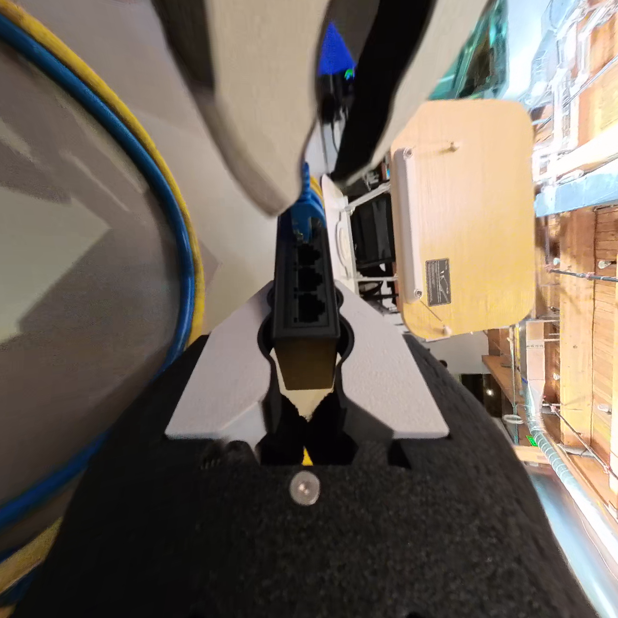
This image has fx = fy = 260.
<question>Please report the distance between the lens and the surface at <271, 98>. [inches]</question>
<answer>around 2.1in</answer>
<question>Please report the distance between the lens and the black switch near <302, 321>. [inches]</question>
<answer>around 3.8in</answer>
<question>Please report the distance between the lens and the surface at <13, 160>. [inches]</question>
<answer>around 3.5in</answer>
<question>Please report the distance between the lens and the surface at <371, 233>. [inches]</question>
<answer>around 70.7in</answer>
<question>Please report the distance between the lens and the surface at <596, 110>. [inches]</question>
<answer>around 141.5in</answer>
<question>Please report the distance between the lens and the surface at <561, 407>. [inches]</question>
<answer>around 179.0in</answer>
